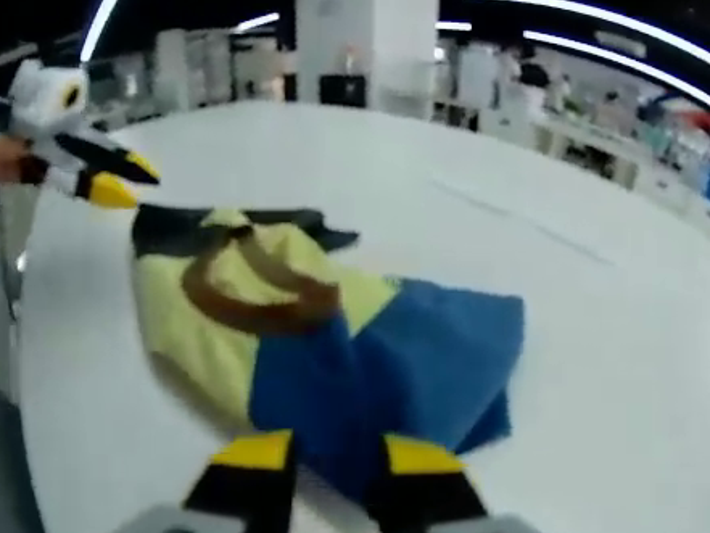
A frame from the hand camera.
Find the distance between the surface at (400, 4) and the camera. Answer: It's roughly 2.429 meters from the lens.
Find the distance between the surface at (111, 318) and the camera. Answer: It's roughly 0.230 meters from the lens.
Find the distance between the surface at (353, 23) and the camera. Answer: It's roughly 2.432 meters from the lens.
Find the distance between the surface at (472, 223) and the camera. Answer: It's roughly 0.406 meters from the lens.
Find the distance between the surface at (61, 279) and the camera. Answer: It's roughly 0.270 meters from the lens.
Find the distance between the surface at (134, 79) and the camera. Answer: It's roughly 4.009 meters from the lens.
